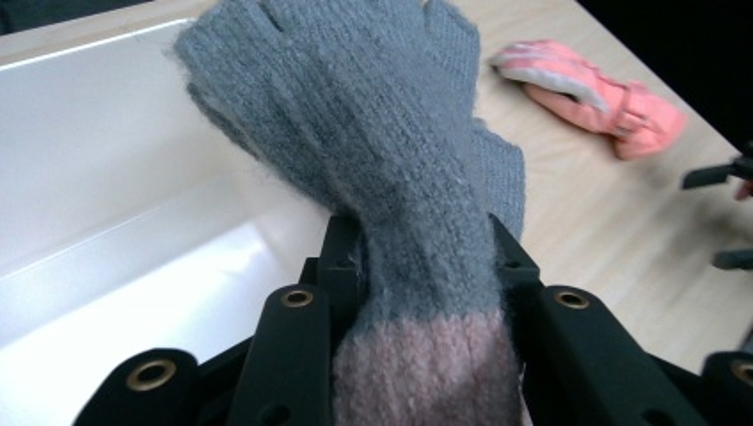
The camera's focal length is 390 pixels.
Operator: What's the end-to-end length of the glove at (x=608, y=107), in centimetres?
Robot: Probably 19.5 centimetres.
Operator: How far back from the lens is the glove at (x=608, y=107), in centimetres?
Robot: 40.5 centimetres or so.
